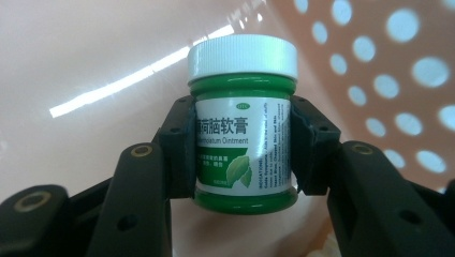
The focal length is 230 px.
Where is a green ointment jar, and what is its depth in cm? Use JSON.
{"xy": [241, 65], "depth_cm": 7.5}
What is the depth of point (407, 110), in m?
0.078
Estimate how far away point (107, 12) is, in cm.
11.0
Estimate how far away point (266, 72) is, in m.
0.077
